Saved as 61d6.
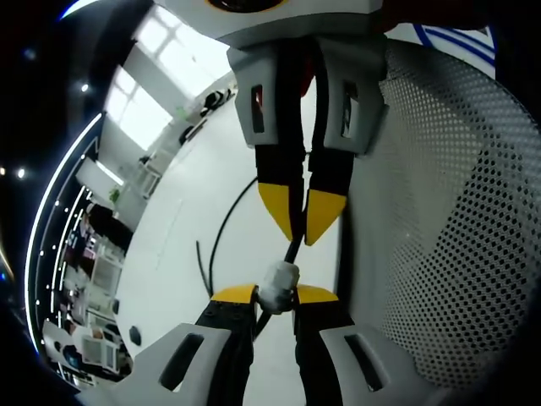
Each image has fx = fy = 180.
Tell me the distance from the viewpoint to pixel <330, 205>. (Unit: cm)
9.0 centimetres
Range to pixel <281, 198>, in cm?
10.2 centimetres
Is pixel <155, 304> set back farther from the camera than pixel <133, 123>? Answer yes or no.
no
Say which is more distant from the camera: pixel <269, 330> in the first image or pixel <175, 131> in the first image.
pixel <175, 131> in the first image
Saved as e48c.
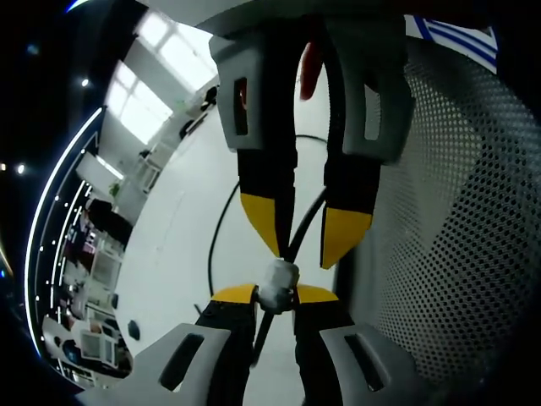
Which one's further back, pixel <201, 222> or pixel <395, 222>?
pixel <201, 222>
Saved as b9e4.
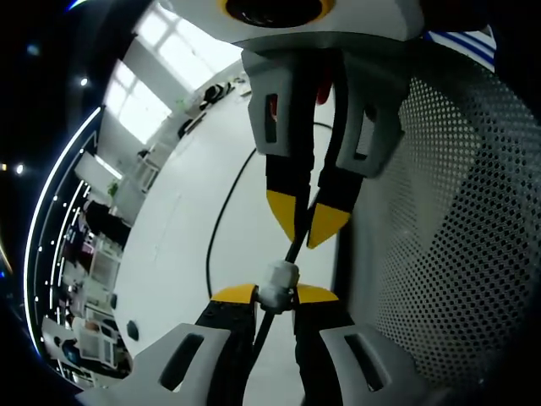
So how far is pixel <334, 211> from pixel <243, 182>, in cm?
36.2 centimetres
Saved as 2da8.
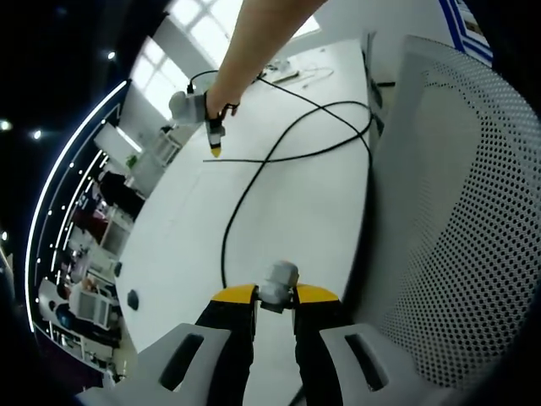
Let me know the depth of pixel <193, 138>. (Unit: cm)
107.2 centimetres
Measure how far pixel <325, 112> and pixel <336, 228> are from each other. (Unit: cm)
35.6 centimetres
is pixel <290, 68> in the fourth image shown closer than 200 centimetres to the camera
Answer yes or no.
yes
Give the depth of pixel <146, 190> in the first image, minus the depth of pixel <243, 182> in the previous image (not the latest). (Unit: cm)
221.7 centimetres
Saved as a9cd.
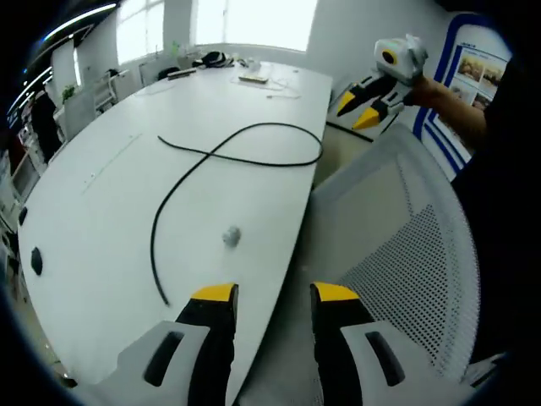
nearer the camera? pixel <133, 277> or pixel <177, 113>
pixel <133, 277>
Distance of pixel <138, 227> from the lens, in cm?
27.2 centimetres
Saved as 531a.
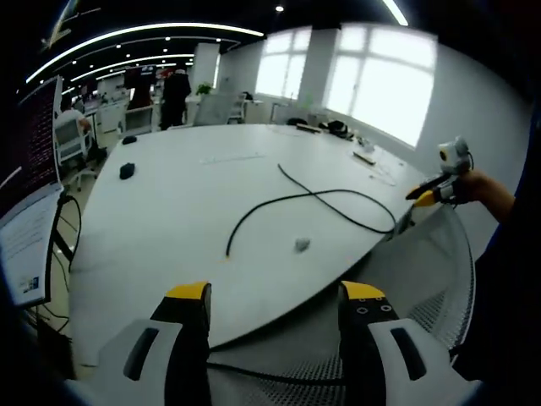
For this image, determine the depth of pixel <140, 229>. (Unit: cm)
32.5 centimetres
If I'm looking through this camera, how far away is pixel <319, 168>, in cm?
75.5 centimetres
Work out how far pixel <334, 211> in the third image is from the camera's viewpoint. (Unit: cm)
9.2 centimetres
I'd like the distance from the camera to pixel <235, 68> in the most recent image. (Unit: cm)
388.1 centimetres
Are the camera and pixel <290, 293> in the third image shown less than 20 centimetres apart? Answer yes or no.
yes
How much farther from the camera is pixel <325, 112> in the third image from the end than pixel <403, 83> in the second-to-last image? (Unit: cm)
26.9 centimetres
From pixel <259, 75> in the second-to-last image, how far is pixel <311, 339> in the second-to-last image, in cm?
128.4 centimetres
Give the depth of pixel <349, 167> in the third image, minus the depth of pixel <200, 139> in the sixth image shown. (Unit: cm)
-76.6 centimetres
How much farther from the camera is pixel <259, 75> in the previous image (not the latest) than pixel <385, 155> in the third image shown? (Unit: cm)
87.9 centimetres
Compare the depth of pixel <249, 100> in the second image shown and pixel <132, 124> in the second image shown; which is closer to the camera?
pixel <249, 100> in the second image shown
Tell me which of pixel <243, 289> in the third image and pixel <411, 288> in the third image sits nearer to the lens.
pixel <243, 289> in the third image
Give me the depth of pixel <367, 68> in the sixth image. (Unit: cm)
175.7 centimetres
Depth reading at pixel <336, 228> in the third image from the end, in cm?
25.9 centimetres
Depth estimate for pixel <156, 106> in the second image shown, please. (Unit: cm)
230.4 centimetres
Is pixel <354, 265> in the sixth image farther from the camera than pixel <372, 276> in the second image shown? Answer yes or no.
yes
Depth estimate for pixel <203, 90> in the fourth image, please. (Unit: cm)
234.4 centimetres
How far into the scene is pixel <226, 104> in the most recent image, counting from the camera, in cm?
140.6 centimetres
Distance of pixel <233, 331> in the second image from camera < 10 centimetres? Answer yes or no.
yes
